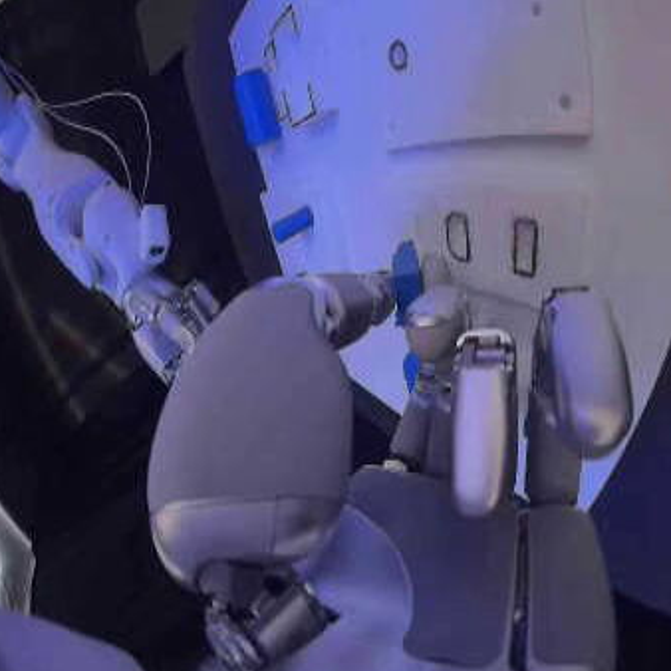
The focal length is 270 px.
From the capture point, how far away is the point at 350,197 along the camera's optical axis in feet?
0.66

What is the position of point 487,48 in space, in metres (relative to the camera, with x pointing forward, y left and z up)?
(0.074, -0.060, 0.097)

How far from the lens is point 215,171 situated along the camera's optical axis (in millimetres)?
533

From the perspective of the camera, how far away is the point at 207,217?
616mm

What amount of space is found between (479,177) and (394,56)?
0.07 m

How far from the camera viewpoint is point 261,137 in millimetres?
233

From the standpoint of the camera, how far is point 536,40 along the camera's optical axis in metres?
0.06

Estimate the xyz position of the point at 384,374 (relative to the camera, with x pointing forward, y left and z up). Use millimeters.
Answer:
(300, -55, -35)

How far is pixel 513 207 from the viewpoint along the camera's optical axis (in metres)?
0.10

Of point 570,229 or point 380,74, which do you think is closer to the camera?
point 570,229

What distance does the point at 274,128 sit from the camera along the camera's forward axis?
23.5 centimetres

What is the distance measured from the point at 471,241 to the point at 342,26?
139mm

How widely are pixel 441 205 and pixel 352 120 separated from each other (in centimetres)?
8.3

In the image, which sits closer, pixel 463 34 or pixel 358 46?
pixel 463 34

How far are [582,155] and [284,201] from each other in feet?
0.92

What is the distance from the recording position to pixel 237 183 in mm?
437

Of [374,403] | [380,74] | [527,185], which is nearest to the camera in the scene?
[527,185]

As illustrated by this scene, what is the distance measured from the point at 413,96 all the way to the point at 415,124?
0.041 ft

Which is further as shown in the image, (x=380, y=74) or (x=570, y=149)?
(x=380, y=74)

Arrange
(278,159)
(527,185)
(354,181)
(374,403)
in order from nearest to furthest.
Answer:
1. (527,185)
2. (354,181)
3. (278,159)
4. (374,403)

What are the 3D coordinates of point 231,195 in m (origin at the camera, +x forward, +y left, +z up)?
(0.497, 0.217, 0.221)

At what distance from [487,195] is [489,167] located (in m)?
0.01

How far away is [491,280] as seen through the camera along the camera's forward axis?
12.9 centimetres
